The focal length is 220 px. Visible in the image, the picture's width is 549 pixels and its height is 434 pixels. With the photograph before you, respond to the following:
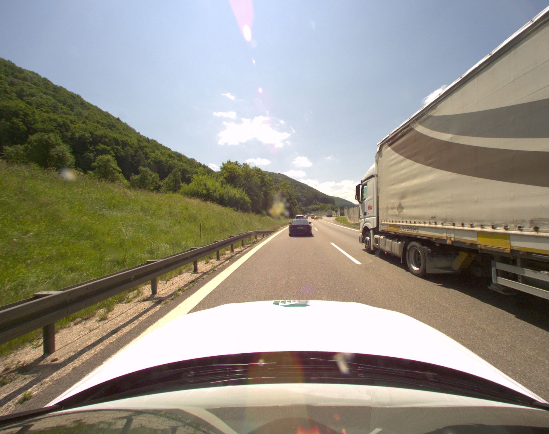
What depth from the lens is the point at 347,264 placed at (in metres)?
7.04

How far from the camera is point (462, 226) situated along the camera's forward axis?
3.89 meters

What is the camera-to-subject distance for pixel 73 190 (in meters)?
11.5

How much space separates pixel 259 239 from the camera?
602 inches

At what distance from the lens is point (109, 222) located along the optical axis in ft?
32.2

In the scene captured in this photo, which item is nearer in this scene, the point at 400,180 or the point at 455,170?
the point at 455,170

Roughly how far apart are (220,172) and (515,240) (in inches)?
2262

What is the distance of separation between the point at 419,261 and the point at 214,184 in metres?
42.9

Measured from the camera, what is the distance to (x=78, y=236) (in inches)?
300

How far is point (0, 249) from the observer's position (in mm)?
5549

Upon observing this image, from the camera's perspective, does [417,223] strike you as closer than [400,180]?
Yes

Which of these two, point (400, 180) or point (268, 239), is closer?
point (400, 180)

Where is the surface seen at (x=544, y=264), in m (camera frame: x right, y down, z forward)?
(4.04, 0.70, 3.11)

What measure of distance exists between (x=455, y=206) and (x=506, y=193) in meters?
0.98

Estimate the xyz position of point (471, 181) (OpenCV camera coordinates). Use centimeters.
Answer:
(344, -62, 368)

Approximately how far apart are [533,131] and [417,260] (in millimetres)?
3535

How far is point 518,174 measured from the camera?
2.86 metres

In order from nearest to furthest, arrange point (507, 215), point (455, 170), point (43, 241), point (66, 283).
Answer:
point (507, 215)
point (455, 170)
point (66, 283)
point (43, 241)

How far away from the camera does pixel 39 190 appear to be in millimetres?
9089

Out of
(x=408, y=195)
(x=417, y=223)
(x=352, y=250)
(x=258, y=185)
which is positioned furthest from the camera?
(x=258, y=185)

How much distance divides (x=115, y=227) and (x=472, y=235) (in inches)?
455

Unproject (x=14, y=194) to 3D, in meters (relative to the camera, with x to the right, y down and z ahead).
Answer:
(-8.59, -0.75, 7.99)

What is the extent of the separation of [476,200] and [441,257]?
1.47m
